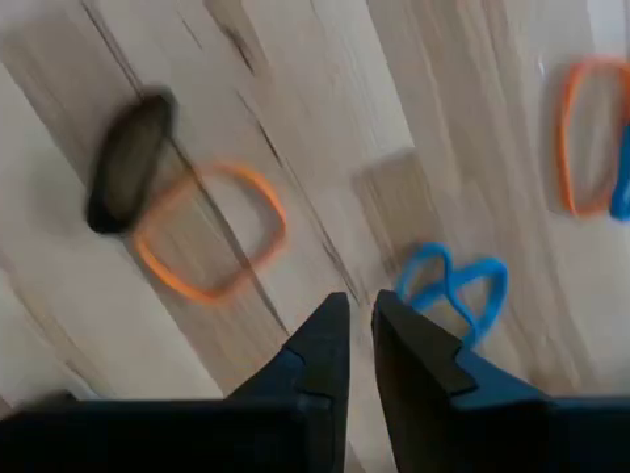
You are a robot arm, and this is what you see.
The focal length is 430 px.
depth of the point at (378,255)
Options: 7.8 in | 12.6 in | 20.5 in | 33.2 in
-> 7.8 in
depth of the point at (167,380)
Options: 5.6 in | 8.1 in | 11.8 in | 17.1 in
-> 8.1 in
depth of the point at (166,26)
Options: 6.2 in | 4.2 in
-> 6.2 in
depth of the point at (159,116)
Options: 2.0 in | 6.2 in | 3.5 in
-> 6.2 in
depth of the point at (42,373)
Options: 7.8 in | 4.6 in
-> 7.8 in
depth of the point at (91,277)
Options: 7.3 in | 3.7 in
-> 7.3 in
